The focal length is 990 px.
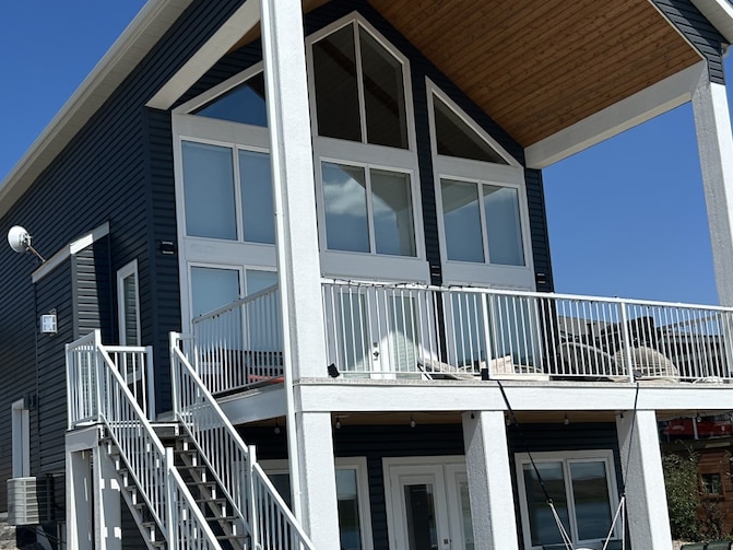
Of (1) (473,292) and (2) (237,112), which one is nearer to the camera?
(1) (473,292)

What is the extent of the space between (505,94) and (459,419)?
4.96m

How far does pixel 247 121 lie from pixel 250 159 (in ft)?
1.60

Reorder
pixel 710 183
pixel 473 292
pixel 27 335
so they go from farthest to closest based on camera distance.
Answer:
pixel 27 335 → pixel 710 183 → pixel 473 292

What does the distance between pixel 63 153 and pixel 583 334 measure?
8312mm

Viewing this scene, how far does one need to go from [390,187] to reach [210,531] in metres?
7.30

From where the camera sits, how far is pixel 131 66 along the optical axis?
41.6 feet

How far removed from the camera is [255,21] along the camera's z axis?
406 inches

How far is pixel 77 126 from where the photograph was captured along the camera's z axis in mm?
14549

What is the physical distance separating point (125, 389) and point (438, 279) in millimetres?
5589

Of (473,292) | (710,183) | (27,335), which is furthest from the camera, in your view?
(27,335)

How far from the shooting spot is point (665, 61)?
1347cm

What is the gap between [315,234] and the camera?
9273mm

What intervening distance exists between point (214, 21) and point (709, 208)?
665 centimetres

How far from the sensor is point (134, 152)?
1266cm

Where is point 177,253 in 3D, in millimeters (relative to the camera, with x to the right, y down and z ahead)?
(-2356, -272, 12223)

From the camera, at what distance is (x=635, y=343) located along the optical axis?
12124 millimetres

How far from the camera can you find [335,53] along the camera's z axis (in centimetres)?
1392

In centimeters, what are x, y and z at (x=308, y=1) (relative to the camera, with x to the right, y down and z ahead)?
(-77, -358, 1318)

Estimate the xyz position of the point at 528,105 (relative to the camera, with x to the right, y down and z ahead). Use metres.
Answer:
(2.37, -2.50, 15.03)

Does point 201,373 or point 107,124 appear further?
point 107,124

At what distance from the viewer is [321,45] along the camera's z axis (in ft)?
45.2
